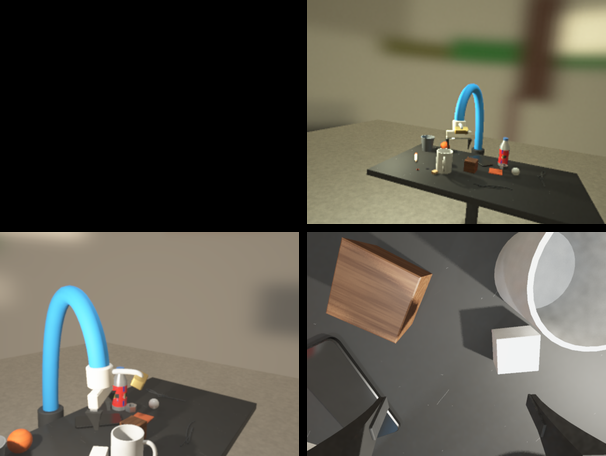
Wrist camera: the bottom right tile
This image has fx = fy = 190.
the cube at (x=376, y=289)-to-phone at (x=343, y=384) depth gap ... 9.8cm
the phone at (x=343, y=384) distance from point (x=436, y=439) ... 15.5cm
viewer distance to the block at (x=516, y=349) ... 18.9cm
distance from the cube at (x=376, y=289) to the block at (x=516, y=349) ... 13.8cm
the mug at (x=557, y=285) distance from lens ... 19.1cm
